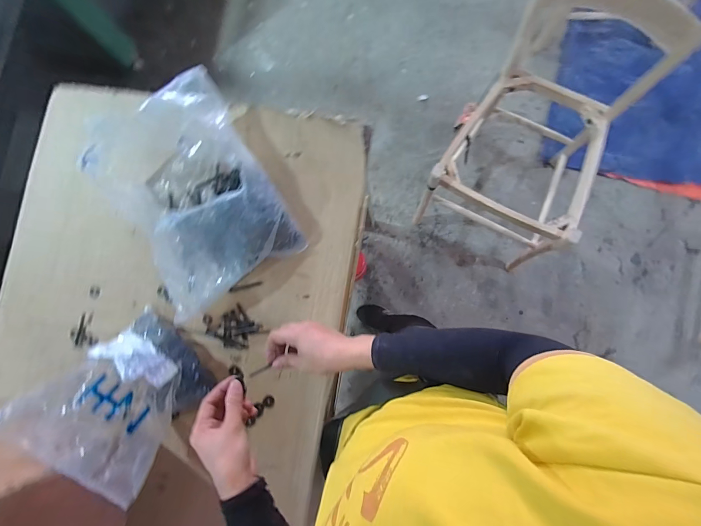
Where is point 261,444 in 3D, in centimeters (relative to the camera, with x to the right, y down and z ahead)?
(-15.7, 32.3, 60.5)

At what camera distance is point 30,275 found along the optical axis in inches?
26.84

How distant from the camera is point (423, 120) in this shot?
1421mm

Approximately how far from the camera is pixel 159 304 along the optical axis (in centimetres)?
64.9

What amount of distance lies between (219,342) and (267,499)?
0.291 metres

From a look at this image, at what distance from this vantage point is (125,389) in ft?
1.765

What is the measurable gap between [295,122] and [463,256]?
97.5 centimetres

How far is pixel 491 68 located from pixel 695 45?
83.7cm

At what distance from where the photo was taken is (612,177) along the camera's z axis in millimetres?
1359

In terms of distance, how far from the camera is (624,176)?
1.346 metres

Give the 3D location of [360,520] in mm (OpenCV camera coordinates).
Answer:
(7, 169, 220)

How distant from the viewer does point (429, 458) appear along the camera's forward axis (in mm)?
211

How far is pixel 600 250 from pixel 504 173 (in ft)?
1.629

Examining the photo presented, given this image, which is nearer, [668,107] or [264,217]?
[264,217]

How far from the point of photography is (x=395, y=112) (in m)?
1.536

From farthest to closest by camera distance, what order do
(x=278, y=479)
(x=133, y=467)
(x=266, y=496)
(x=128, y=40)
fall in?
(x=128, y=40) → (x=278, y=479) → (x=133, y=467) → (x=266, y=496)

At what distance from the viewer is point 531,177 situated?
55.78 inches

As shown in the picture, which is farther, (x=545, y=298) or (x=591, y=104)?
(x=545, y=298)

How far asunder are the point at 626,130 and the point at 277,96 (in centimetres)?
153.0

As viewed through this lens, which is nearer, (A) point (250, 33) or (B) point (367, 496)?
(B) point (367, 496)

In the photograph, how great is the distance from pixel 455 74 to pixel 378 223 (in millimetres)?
696

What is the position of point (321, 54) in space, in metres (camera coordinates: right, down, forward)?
(-0.132, -0.972, 1.596)

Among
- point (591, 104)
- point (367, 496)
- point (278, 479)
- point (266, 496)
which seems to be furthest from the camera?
point (591, 104)
